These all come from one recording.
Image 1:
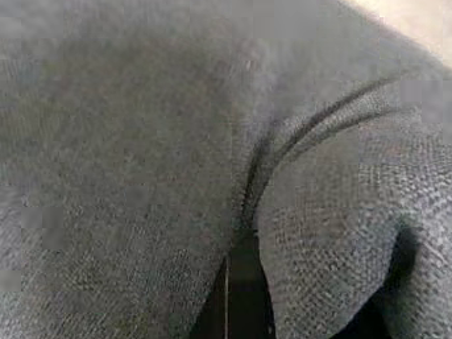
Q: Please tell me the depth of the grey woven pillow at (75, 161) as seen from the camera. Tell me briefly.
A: Maybe 0.101 m.
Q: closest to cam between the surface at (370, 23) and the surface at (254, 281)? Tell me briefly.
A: That's the surface at (254, 281).
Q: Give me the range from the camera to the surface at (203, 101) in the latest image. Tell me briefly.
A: Looks like 0.124 m.
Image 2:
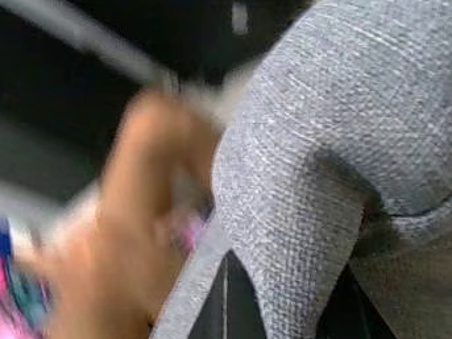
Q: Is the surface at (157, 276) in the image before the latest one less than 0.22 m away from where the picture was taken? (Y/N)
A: Y
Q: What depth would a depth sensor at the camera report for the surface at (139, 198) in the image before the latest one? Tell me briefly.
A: Maybe 0.100 m.
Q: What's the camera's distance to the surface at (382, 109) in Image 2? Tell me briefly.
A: I'd estimate 0.073 m.
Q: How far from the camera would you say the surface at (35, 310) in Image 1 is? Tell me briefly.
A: I'd estimate 0.083 m.
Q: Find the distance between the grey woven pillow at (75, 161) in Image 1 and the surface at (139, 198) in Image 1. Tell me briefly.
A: Roughly 0.014 m in a straight line.
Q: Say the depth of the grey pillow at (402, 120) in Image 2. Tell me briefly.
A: About 0.072 m from the camera.
